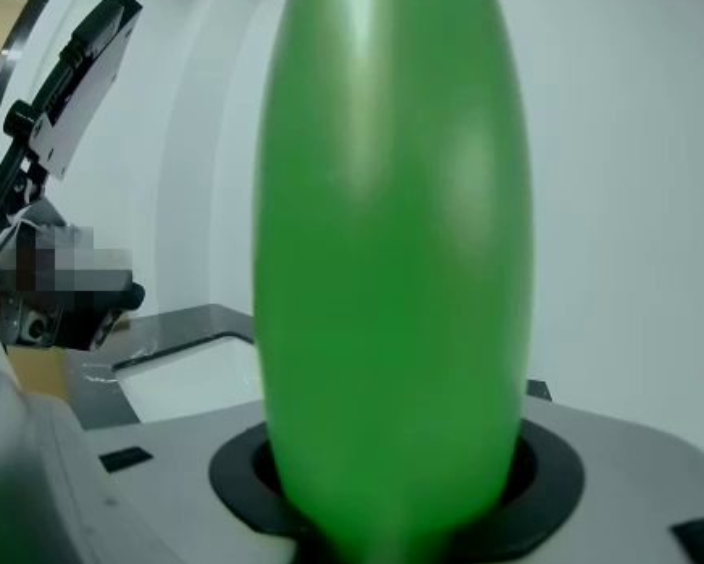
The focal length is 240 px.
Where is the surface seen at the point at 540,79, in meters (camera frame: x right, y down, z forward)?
(0.343, -0.388, 0.289)

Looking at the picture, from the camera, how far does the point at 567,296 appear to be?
1.079 feet

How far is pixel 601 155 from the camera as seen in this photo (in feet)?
0.852

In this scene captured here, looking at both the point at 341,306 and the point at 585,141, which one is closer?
the point at 341,306

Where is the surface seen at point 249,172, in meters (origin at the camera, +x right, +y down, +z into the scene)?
(-0.315, -0.320, 0.684)

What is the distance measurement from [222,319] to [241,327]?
0.096 m

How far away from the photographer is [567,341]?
33.5 cm

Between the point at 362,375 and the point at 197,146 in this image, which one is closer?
the point at 362,375

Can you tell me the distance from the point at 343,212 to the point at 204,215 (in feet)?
3.015

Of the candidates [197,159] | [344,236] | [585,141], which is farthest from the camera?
[197,159]

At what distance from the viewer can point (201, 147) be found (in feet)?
2.339

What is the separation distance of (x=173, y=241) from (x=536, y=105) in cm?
101.0

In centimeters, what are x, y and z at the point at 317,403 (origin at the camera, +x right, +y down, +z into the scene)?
(-0.8, 2.5, 4.9)

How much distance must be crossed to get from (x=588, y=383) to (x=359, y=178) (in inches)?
22.08

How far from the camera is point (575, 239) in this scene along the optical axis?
31.0 centimetres

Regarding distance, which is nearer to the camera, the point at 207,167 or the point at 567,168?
the point at 567,168

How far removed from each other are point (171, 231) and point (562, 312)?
1.030 metres

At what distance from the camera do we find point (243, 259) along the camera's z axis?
732mm

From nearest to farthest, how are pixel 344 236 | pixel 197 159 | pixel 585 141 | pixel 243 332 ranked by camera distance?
pixel 344 236 < pixel 585 141 < pixel 243 332 < pixel 197 159

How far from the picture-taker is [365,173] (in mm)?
40

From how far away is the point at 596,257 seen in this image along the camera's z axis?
11.55 inches

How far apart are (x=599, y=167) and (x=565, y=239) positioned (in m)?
0.153

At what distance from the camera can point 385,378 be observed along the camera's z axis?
4.3cm
